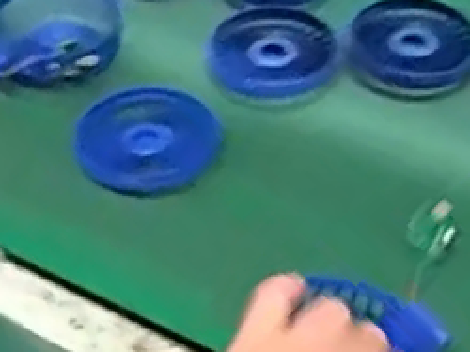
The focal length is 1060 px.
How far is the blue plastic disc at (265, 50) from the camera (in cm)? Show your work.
Opposite edges: (206, 56), (339, 56)
True span ≈ 9.1 cm
Apparent span = 339 - 206 = 133 px
Depth = focal length · true span / apparent span = 1060 · 9.1 / 133 = 72.5 cm
